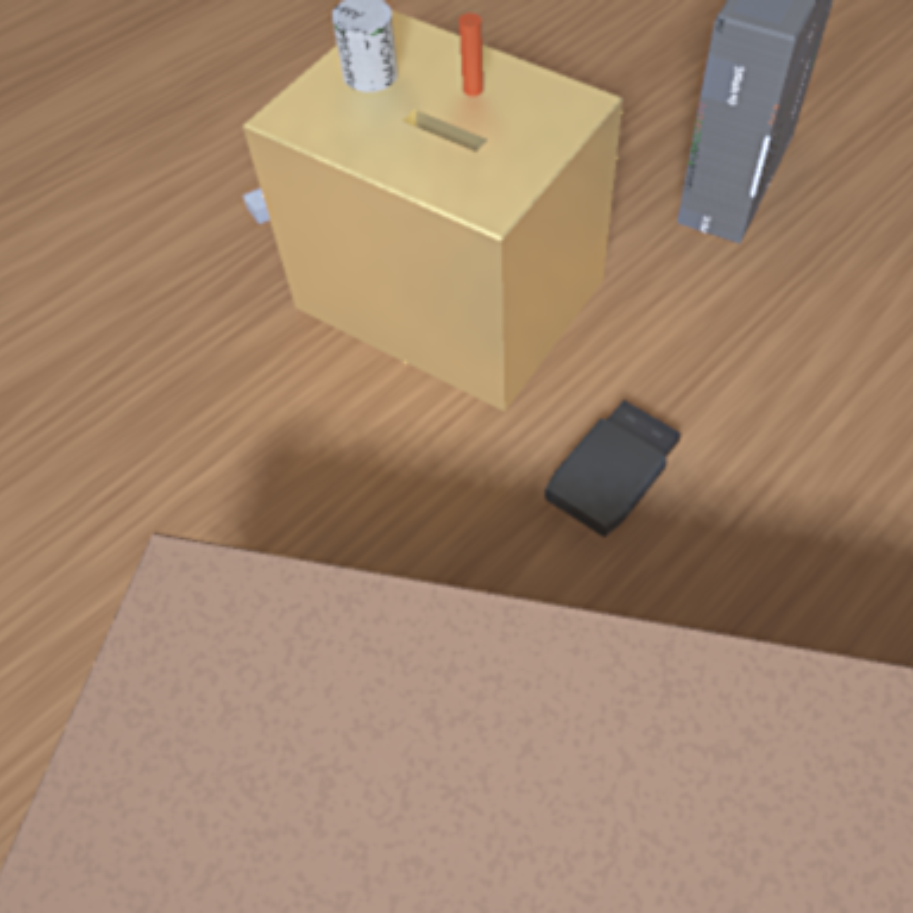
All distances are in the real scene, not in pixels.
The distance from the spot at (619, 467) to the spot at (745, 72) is 115 millimeters.
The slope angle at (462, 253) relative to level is 90°.
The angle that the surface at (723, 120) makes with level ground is 90°.
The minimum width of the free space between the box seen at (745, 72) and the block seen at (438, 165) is 36 millimeters.
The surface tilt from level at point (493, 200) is 0°.
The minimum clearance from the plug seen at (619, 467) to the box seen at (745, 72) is 78 millimeters.
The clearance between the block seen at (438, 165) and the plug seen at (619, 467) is 25 millimeters.
